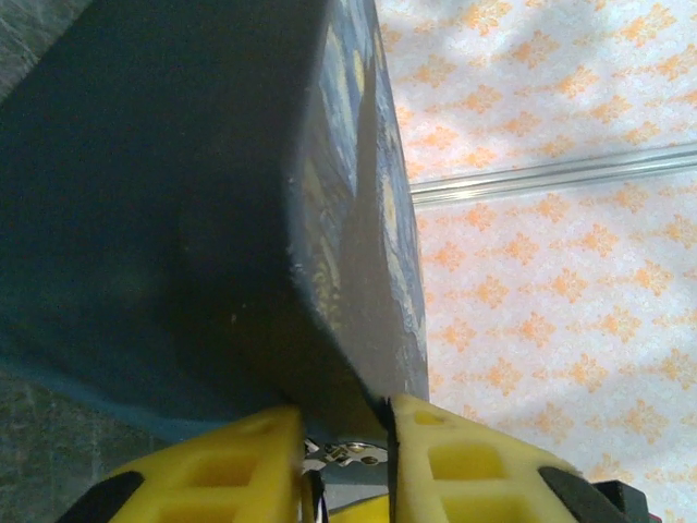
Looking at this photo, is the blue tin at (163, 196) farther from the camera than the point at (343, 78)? No.
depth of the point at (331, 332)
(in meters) I'd estimate 0.061m.
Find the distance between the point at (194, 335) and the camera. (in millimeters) Somewhere near 65mm.
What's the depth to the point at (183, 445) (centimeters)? 7.2cm or so.
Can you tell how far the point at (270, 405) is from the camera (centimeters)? Roughly 8.6cm from the viewpoint.
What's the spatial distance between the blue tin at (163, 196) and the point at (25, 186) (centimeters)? My estimate is 3.0cm.
